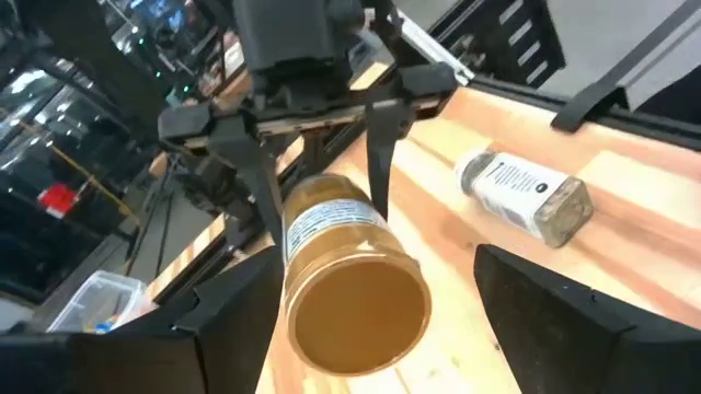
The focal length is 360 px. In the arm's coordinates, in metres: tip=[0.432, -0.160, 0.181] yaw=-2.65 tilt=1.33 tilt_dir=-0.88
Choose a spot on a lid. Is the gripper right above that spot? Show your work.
Lid: at (356, 306)
Where the gripper would land: below the picture
Error right in the picture ≈ -0.026 m
Error up in the picture ≈ 0.006 m
Picture right, in the arm's axes = (cos(yaw), sin(yaw)) = (cos(-2.65), sin(-2.65)) = (-0.882, -0.472)
Picture up, in the arm's axes = (-sin(yaw), cos(yaw)) = (0.472, -0.882)
Move = error right × picture right + error up × picture up = -0.026 × (-0.882, -0.472) + 0.006 × (0.472, -0.882) = (0.026, 0.007) m
Target = tip + move = (0.432, -0.160) + (0.026, 0.007) = (0.458, -0.153) m
Length of the move = √(0.026² + 0.007²) = 0.027 m
Lined up (within 0.02 m)? 0.027 ≥ 0.02, so no
